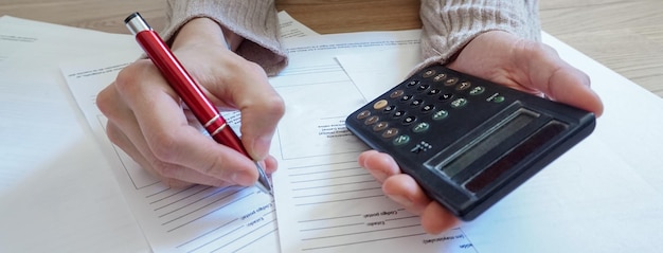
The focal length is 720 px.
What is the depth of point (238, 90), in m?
0.455
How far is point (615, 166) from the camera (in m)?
0.473
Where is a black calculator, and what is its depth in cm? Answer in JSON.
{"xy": [468, 134], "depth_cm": 43.1}
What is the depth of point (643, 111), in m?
0.526
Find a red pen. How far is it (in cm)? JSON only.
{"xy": [190, 91], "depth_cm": 44.2}
